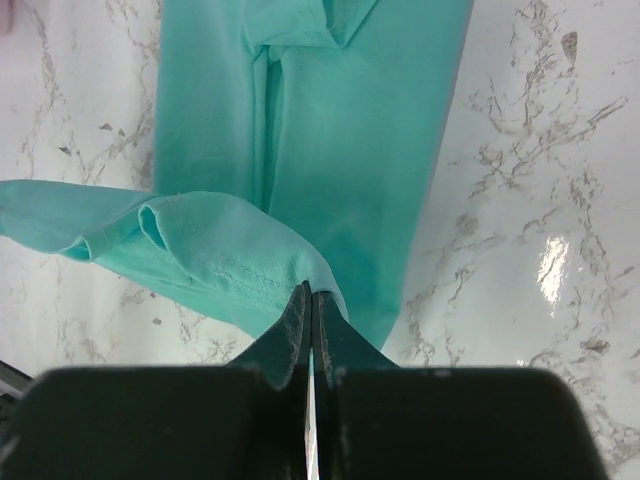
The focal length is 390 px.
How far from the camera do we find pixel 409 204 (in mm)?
244

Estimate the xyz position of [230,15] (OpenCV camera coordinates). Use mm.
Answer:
(-58, -149, 257)

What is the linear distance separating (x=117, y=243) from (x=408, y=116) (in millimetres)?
177

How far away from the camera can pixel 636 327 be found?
0.678ft

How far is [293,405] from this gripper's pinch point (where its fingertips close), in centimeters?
10.1

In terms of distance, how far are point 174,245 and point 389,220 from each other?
5.24 inches

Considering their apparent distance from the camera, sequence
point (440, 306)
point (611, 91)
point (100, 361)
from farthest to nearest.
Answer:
point (100, 361)
point (440, 306)
point (611, 91)

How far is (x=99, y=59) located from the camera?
344 mm

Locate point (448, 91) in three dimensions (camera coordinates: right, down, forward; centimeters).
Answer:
(7.5, -8.6, 22.3)

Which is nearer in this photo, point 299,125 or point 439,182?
point 439,182

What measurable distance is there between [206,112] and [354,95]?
110 mm

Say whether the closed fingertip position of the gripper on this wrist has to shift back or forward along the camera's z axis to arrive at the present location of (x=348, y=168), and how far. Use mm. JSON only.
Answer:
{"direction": "forward", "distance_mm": 105}

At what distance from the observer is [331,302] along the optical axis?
0.410ft

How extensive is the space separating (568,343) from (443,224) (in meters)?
0.097

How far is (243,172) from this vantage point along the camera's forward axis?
10.87 inches

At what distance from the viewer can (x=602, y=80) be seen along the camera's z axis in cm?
19.8

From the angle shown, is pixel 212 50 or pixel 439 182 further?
pixel 212 50

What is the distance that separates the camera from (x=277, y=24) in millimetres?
236

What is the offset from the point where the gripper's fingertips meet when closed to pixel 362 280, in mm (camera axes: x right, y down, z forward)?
(31, 5, 110)

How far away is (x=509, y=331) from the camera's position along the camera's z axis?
9.22 inches

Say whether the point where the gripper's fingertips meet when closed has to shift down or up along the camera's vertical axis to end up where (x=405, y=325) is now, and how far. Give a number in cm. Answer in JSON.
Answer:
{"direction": "down", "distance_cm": 3.6}

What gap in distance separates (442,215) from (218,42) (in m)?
0.191

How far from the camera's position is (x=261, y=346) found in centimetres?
9.0

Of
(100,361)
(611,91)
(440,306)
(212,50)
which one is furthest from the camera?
(100,361)

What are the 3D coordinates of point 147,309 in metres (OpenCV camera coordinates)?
(-0.161, 0.064, 0.366)

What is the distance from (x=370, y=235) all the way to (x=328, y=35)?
4.92 inches
